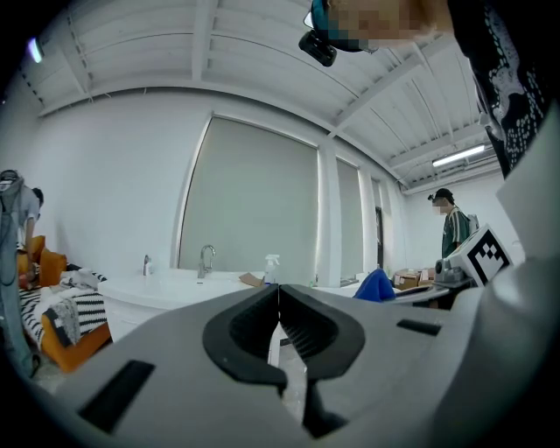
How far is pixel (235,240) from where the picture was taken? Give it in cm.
Around 124.3cm.
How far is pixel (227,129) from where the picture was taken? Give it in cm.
I'd say 134.4cm.
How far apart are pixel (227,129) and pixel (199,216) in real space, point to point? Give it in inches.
Close to 42.9in.
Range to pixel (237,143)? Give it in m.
Looks like 1.377m.
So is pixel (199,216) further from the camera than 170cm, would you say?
no
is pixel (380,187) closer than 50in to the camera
no
